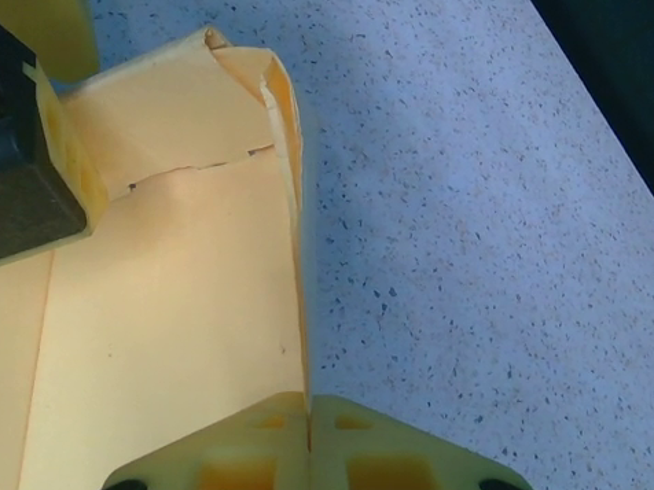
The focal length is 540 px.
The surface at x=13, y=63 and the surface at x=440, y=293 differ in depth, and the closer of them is the surface at x=13, y=63.
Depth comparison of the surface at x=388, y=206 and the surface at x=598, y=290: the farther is the surface at x=598, y=290.
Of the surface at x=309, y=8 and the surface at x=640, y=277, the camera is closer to the surface at x=309, y=8.
